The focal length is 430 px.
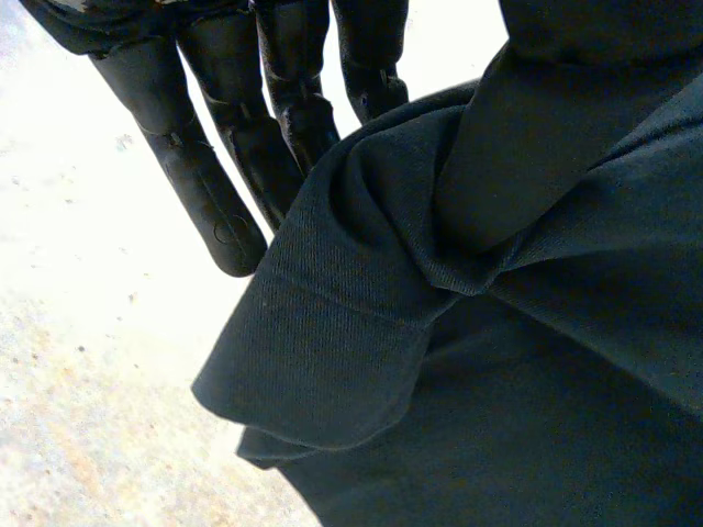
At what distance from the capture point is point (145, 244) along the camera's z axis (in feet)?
2.362

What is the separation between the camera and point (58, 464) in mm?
580

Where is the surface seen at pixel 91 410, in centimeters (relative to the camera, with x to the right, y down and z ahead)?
(-37.3, 20.5, 61.2)

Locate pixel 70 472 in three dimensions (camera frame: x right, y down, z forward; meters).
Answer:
(-0.382, 0.279, 0.579)

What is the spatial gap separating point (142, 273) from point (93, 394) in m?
0.194

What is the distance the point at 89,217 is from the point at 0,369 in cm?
26.3

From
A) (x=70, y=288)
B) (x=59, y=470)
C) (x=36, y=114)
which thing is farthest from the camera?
(x=36, y=114)

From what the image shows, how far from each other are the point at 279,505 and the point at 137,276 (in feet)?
1.360

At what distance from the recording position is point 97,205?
2.411 ft

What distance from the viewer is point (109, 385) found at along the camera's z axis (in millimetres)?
627

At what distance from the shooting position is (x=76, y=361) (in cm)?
63.4

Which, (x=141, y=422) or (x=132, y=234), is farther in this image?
(x=132, y=234)

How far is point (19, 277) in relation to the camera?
2.201 feet

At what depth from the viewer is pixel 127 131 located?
79.9 cm

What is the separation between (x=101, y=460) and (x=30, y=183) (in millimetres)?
483

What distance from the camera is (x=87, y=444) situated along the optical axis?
59.5 cm

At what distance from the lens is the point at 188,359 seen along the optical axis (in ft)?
2.153

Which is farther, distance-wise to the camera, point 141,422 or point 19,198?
point 19,198

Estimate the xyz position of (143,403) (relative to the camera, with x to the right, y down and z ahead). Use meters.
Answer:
(-0.305, 0.199, 0.624)

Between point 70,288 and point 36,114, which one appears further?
point 36,114

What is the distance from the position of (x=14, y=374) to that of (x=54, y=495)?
0.594 ft

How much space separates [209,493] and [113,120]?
2.216 feet

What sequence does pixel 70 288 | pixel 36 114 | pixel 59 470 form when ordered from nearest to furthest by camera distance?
1. pixel 59 470
2. pixel 70 288
3. pixel 36 114
